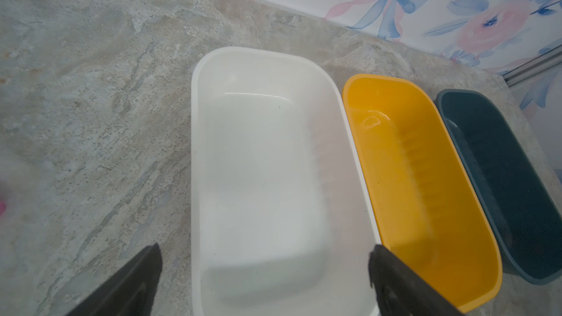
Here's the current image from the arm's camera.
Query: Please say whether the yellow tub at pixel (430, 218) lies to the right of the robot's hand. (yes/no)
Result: yes
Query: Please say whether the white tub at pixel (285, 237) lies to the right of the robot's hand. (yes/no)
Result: yes
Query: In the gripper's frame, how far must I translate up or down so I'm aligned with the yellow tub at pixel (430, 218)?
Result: 147 mm down
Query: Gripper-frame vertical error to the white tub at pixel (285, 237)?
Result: 110 mm down
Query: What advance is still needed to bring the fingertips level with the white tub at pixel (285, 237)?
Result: 100 mm
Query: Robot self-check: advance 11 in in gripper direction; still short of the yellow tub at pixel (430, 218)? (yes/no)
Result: no
